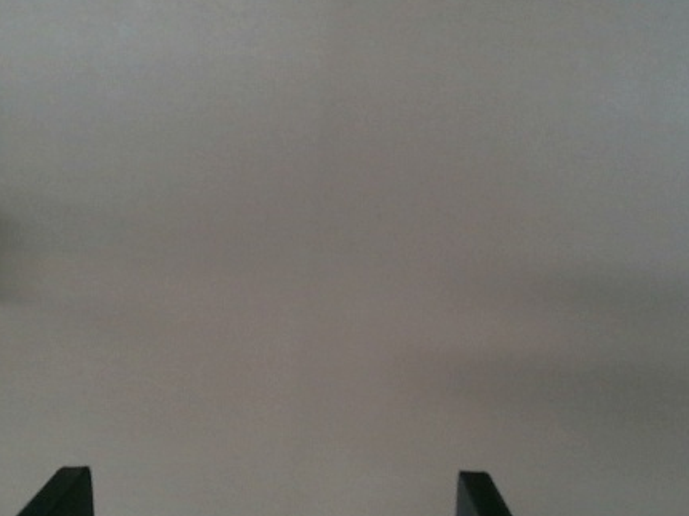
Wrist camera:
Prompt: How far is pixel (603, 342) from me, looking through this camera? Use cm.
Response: Approx. 57 cm.

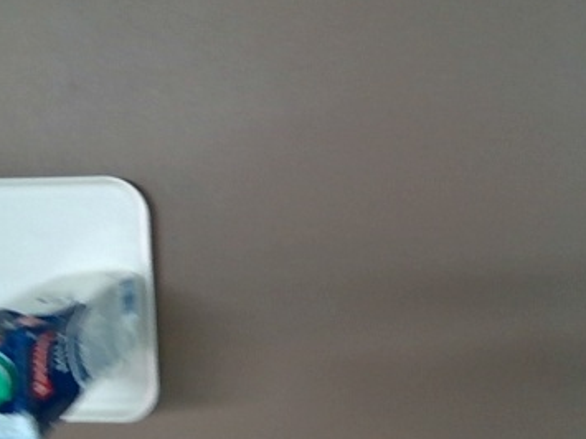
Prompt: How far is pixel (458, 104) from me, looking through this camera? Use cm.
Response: Approx. 53 cm.

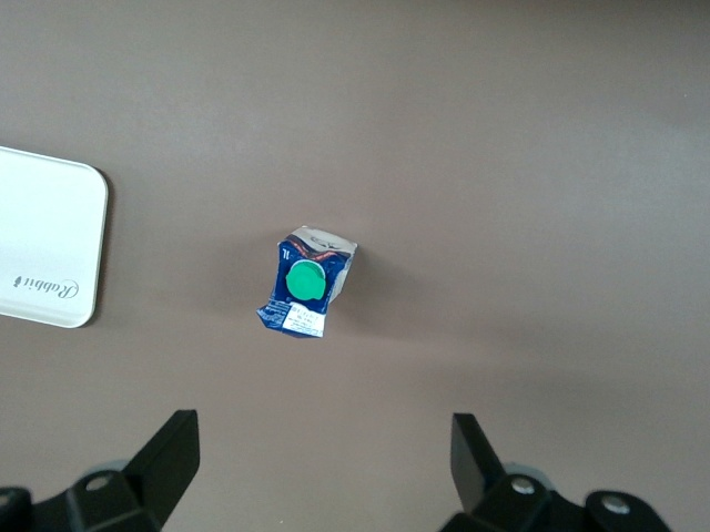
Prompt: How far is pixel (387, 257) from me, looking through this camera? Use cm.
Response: Approx. 56 cm.

